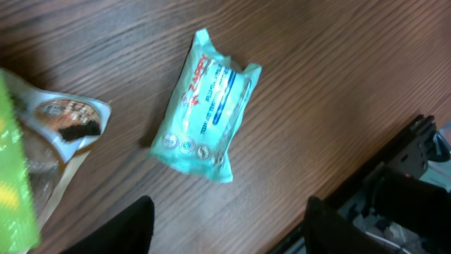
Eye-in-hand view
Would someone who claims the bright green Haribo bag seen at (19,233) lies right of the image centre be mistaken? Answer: yes
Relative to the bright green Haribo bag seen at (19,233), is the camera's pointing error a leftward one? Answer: no
